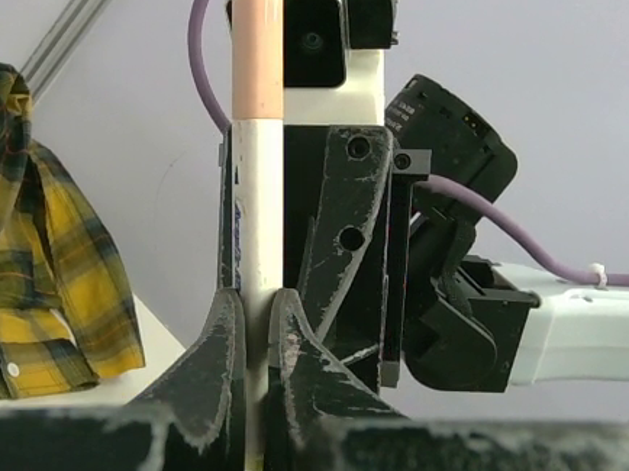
(1) Could you estimate how far the surface at column 12, row 167 is from the camera?
Solution: 51.8 centimeters.
(2) Camera distance of the surface at column 157, row 247?
Solution: About 79.5 centimeters from the camera.
(3) Please compare the surface at column 52, row 292 and the surface at column 338, row 236 and say which is nearer to the camera.
Solution: The closer one is the surface at column 338, row 236.
